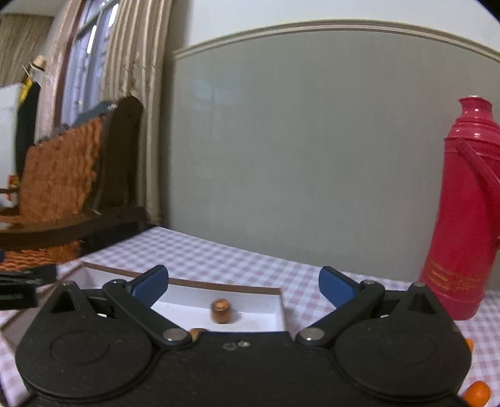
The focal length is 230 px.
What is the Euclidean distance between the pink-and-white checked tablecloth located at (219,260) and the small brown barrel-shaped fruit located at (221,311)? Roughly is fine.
~21 centimeters
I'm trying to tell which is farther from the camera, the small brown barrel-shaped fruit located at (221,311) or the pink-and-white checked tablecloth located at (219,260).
the pink-and-white checked tablecloth
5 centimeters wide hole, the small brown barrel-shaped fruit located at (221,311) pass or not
yes
